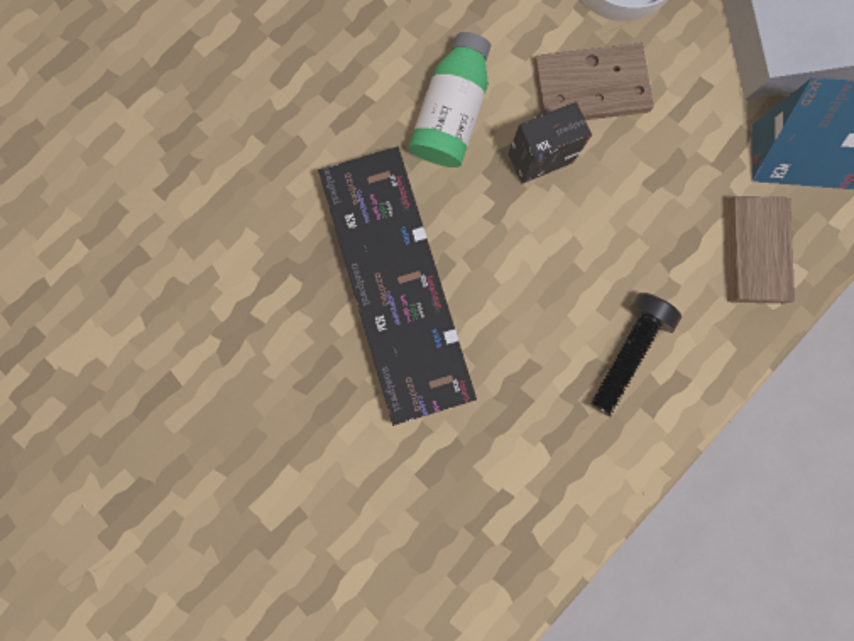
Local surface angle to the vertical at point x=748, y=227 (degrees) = 90
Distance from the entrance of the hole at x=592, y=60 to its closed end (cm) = 0.7
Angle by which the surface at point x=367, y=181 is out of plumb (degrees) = 90
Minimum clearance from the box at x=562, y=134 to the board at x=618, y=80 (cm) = 0.8
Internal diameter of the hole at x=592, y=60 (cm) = 1.1
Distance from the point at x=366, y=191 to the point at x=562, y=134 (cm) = 15.8
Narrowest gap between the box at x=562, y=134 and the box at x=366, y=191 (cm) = 8.7
